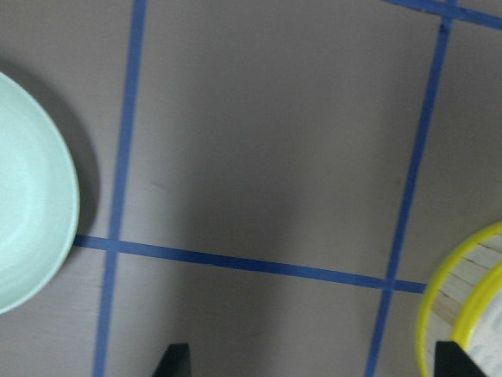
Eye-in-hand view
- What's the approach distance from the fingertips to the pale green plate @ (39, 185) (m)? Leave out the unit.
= 0.160
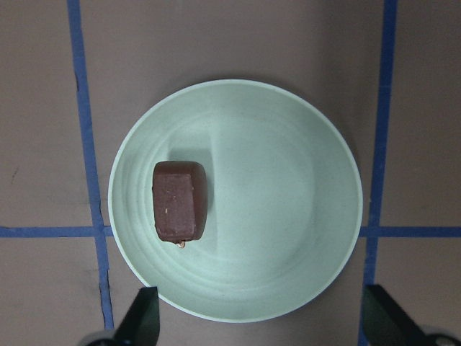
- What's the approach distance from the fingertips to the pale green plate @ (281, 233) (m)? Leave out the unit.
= 0.128
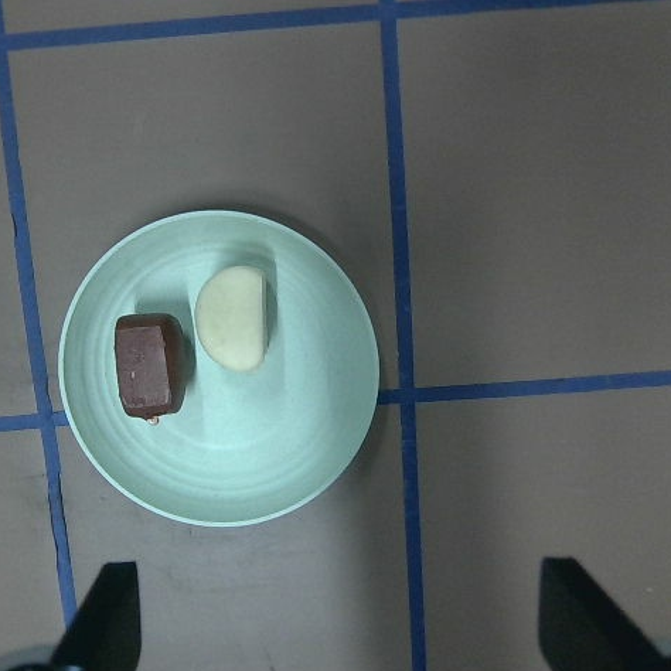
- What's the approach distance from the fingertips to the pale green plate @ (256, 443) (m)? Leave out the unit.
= 0.273
